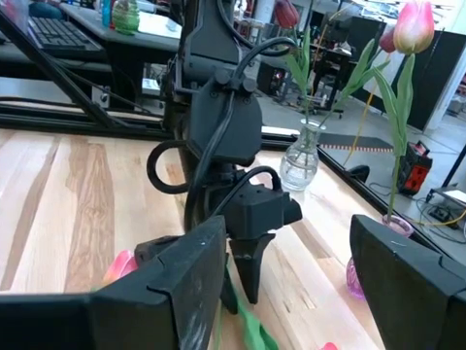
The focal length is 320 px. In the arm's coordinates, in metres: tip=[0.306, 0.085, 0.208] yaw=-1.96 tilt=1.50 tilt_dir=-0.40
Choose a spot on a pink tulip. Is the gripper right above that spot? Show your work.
Pink tulip: pixel (414, 34)
Where the gripper would land: below the image
Gap right in the image ≈ 0.114 m
Gap up in the image ≈ 0.224 m
Image right, in the arm's axes = (cos(yaw), sin(yaw)) = (cos(-1.96), sin(-1.96)) = (-0.379, -0.925)
Image up, in the arm's axes = (-sin(yaw), cos(yaw)) = (0.925, -0.379)
Move = gap right × image right + gap up × image up = 0.114 × (-0.379, -0.925) + 0.224 × (0.925, -0.379) = (0.164, -0.190) m
New position = tip + move = (0.306, 0.085) + (0.164, -0.190) = (0.470, -0.105) m
Length of the move = √(0.164² + (-0.190)²) = 0.251 m
Lined up (within 0.02 m)? 0.251 ≥ 0.02, so no
